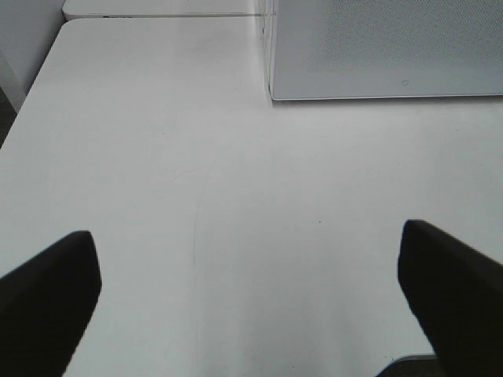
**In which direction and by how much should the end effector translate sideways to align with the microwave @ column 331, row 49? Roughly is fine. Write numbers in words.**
Right four inches.

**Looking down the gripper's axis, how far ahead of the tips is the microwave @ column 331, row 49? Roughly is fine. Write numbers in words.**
Fifteen inches.

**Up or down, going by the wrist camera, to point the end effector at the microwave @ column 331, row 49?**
Up.

